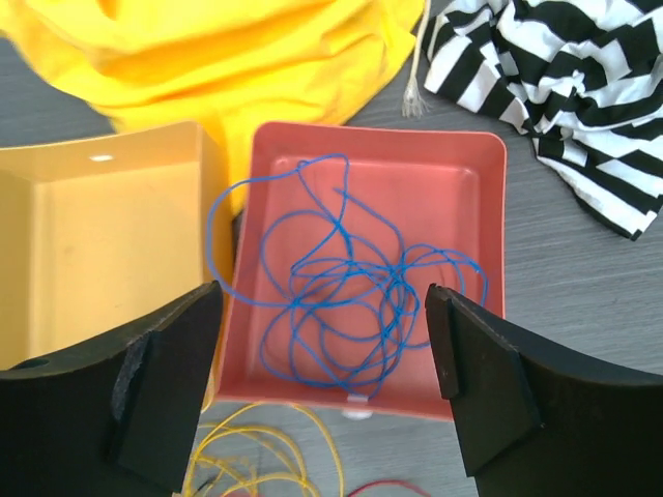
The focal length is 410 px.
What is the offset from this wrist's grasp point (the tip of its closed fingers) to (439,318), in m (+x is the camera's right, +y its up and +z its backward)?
(0.040, -0.007, 0.006)

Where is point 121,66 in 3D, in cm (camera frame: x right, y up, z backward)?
(-15.8, 13.5, -29.9)

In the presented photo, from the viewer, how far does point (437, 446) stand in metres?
0.303

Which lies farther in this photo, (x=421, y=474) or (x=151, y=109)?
(x=151, y=109)

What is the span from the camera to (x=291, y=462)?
30.6cm

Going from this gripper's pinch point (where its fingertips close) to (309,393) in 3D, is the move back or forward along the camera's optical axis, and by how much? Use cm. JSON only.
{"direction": "forward", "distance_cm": 13.3}

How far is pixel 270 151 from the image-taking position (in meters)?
0.326

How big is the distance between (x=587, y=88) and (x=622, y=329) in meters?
0.185

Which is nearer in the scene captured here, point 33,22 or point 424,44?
point 33,22

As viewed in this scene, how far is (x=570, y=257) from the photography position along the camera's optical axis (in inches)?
12.75

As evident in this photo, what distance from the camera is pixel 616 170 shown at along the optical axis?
1.062ft

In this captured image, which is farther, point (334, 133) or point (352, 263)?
point (352, 263)

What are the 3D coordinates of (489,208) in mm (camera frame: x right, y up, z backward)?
(118, 30, -305)

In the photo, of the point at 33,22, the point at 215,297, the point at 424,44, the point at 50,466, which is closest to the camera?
the point at 50,466

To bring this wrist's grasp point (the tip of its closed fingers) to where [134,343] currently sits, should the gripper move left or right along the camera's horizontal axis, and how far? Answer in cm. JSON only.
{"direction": "left", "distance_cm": 4.0}

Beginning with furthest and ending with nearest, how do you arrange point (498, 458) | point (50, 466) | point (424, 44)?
point (424, 44) > point (498, 458) > point (50, 466)

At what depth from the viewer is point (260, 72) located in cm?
31.2

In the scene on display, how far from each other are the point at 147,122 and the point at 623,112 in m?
0.368

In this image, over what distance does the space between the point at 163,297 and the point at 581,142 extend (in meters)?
0.355

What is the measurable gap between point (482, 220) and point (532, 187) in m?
0.058

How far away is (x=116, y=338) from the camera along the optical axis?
0.300ft

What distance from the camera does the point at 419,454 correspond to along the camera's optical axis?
0.993 feet

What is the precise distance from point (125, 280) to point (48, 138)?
163 millimetres

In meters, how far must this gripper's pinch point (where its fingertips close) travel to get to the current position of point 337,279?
0.180

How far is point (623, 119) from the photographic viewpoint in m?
0.287

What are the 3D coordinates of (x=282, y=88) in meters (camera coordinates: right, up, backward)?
(-0.040, 0.125, -0.317)
